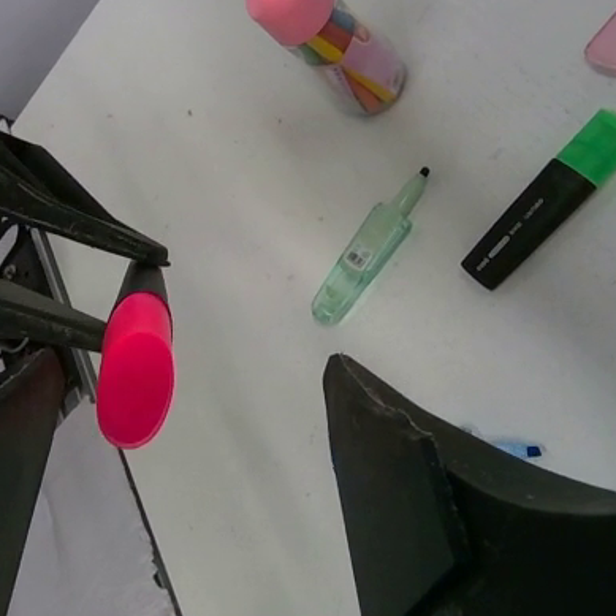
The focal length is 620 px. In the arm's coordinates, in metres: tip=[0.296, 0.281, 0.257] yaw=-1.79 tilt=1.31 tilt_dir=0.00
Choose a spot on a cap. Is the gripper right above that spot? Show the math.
Cap: pixel (136, 372)
Where the gripper would land: (192, 363)
Gap right in the picture ≈ 0.006 m (measured parallel to the ground, though from here the point appears left of the landing spot)
Gap up in the picture ≈ -0.007 m
Picture right, in the arm's axes = (cos(yaw), sin(yaw)) = (cos(-1.79), sin(-1.79)) = (-0.217, -0.976)
Picture up, in the arm's axes = (-sin(yaw), cos(yaw)) = (0.976, -0.217)
Move = gap right * picture right + gap up * picture up = 0.006 * (-0.217, -0.976) + (-0.007) * (0.976, -0.217) = (-0.008, -0.004) m
Target = tip + move = (0.296, 0.281) + (-0.008, -0.004) = (0.288, 0.277) m
Distance to move = sqrt((-0.008)^2 + (-0.004)^2) = 0.009 m
Lined up (within 0.02 m)? 0.009 < 0.02, so yes
